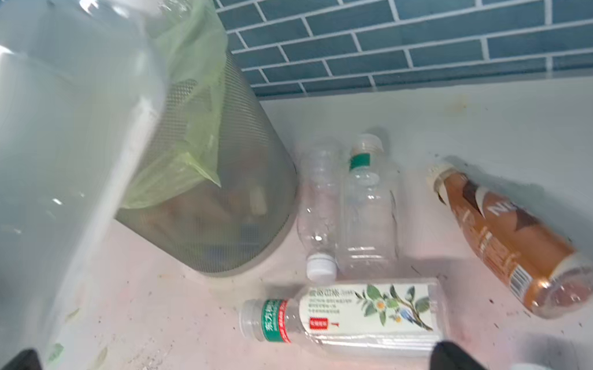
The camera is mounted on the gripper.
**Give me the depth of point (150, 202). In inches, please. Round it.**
15 inches

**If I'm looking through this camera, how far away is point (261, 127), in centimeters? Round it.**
45 centimeters

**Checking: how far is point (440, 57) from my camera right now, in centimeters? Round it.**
56 centimeters

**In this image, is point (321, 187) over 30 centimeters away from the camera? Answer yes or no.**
Yes

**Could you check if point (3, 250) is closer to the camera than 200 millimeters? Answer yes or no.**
Yes

